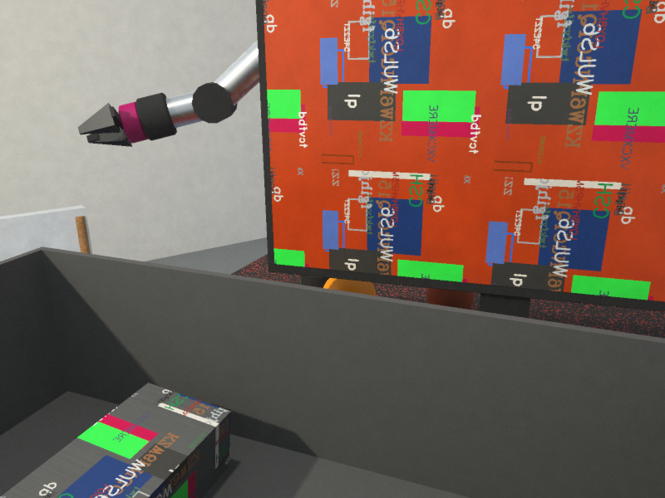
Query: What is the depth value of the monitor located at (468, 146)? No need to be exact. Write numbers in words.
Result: fifty-nine centimetres
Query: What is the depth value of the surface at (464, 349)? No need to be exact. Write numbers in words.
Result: forty-three centimetres
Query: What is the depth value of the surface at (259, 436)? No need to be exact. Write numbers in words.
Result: fifty-three centimetres
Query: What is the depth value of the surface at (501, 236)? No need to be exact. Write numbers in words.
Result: sixty-one centimetres
